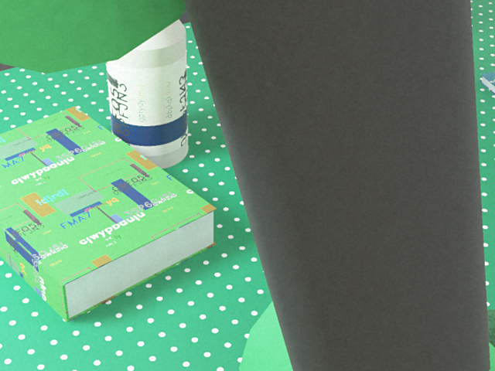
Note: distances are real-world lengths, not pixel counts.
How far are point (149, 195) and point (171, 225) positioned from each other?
42 millimetres

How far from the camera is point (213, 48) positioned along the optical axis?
9.97 inches

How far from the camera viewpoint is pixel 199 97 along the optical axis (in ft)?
3.001

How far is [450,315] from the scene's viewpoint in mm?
318

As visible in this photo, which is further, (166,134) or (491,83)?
(491,83)

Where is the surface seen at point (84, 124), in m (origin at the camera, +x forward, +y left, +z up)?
(0.800, 0.143, 0.053)

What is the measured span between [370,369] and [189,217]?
0.380 m

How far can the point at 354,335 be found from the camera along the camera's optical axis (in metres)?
0.315

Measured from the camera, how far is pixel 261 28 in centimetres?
23.4

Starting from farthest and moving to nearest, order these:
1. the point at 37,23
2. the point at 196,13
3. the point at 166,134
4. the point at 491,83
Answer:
the point at 491,83 > the point at 166,134 > the point at 37,23 > the point at 196,13

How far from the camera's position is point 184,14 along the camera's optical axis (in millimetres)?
1961

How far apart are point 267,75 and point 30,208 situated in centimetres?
48.8

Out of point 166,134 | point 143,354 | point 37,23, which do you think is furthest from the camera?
point 166,134

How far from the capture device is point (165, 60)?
0.751m

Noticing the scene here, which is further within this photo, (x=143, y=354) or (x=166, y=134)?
(x=166, y=134)

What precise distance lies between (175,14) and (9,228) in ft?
1.382

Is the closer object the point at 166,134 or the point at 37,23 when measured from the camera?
the point at 37,23

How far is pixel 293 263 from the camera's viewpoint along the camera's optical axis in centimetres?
30.2

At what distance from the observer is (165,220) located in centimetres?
69.0

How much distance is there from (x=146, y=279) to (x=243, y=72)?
454 millimetres

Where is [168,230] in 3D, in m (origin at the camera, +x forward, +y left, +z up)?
(0.680, 0.059, -0.034)

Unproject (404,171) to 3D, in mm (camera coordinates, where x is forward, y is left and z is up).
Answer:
(265, -46, 4)

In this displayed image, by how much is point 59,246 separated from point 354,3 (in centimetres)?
47.4
